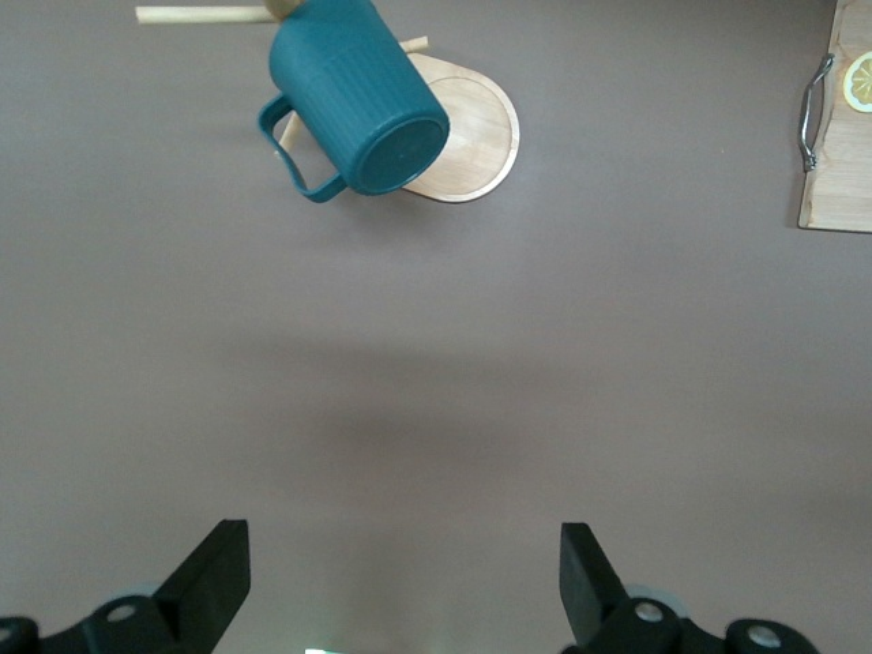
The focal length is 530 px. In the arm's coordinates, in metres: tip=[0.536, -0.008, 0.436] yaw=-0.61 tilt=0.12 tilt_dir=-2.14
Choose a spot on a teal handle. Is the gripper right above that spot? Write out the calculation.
Teal handle: pixel (277, 108)
Going straight down, the gripper lands at: (429, 306)
Gap right in the picture ≈ -0.095 m
Gap up in the picture ≈ 0.170 m
Picture right, in the arm's axes = (cos(yaw), sin(yaw)) = (cos(-0.61), sin(-0.61)) = (0.820, -0.573)
Picture up, in the arm's axes = (-sin(yaw), cos(yaw)) = (0.573, 0.820)
Move = gap right × picture right + gap up × picture up = -0.095 × (0.820, -0.573) + 0.170 × (0.573, 0.820) = (0.020, 0.194) m
Target = tip + move = (0.536, -0.008) + (0.020, 0.194) = (0.556, 0.186) m
Distance to move = √(0.020² + 0.194²) = 0.195 m
Lined up (within 0.02 m)? 0.195 ≥ 0.02, so no
